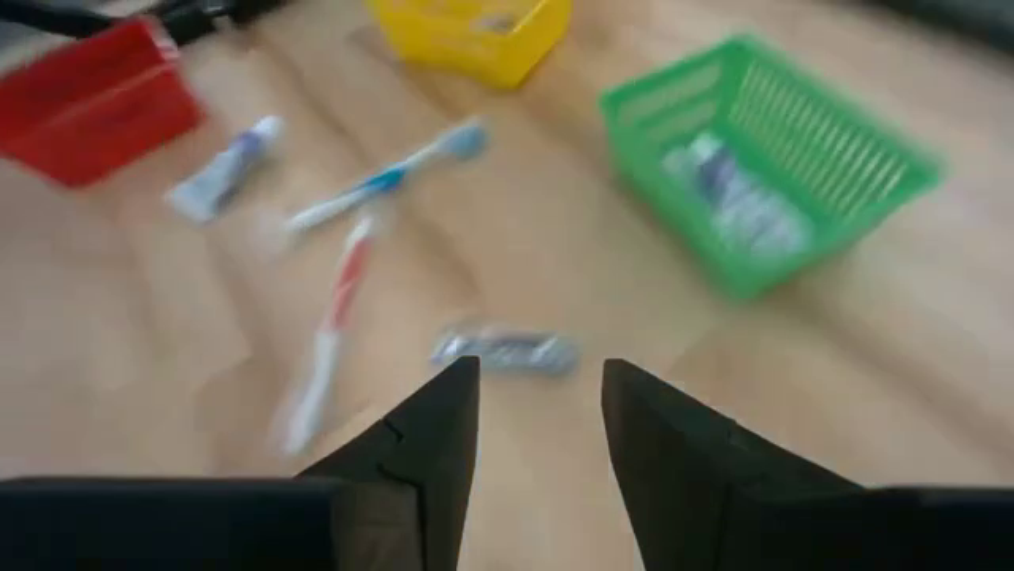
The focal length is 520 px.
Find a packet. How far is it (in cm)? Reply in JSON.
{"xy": [499, 349], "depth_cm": 29.7}
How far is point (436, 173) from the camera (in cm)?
38.5
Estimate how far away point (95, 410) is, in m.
0.319
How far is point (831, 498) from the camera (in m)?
0.043
